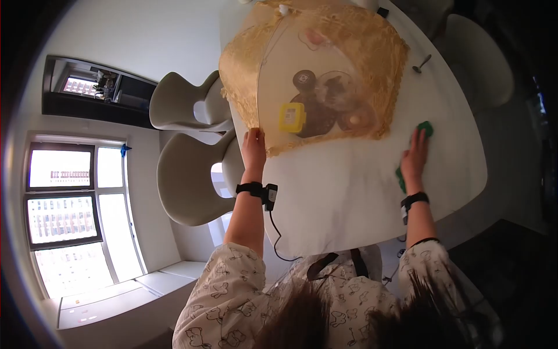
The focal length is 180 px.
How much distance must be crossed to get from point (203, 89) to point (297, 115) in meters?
1.050

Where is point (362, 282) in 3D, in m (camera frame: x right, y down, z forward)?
(0.155, 0.197, 0.277)

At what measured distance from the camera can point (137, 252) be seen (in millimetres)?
1395

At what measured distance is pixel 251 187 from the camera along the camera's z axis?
410 millimetres

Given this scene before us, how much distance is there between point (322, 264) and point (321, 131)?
387 mm

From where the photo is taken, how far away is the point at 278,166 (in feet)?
2.230

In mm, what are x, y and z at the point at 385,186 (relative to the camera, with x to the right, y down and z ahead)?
(292, 16, 444)

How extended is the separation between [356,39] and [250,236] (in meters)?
0.504

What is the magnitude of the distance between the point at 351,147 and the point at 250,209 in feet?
1.092

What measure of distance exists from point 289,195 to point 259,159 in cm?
22.2

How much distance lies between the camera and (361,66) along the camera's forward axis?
31.0 cm

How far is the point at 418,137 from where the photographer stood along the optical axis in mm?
379

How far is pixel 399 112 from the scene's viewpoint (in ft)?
1.387

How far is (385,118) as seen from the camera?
42.4 cm

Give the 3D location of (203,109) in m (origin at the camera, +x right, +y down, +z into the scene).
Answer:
(-0.571, -0.514, 1.128)

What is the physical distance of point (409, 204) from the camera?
0.341 metres

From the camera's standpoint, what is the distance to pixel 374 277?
17.11 inches
